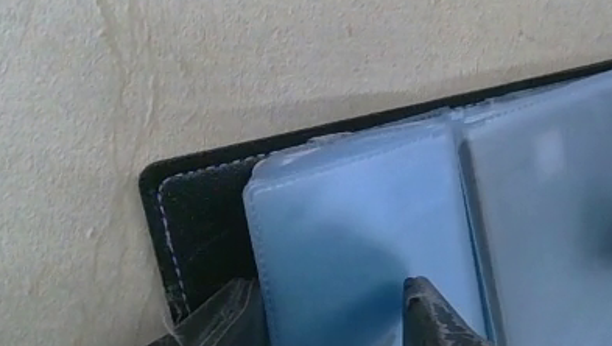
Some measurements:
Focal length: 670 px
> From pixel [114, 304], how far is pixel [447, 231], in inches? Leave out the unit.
3.1
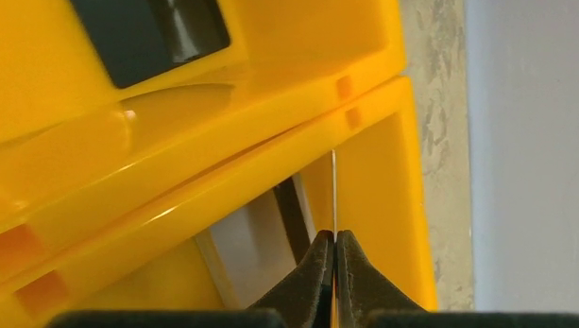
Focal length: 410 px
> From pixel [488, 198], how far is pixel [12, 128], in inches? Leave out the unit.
14.9
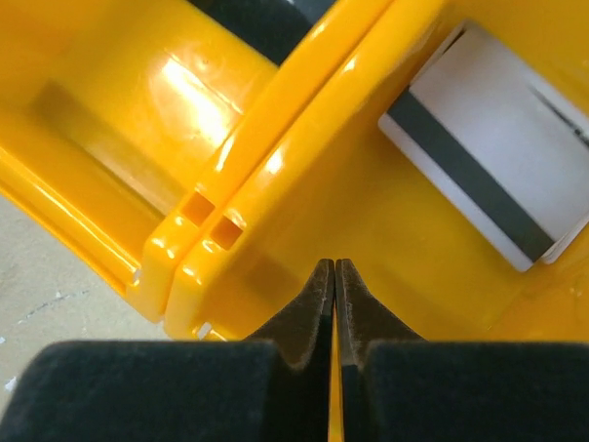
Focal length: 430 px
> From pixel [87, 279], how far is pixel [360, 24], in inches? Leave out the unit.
6.4
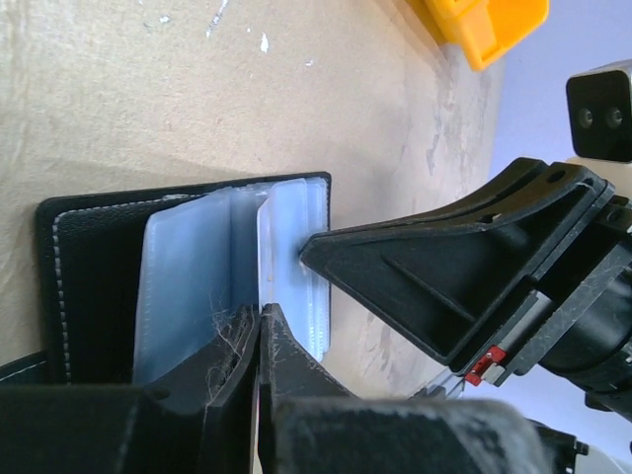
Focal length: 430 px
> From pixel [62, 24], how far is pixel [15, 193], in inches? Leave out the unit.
1.8
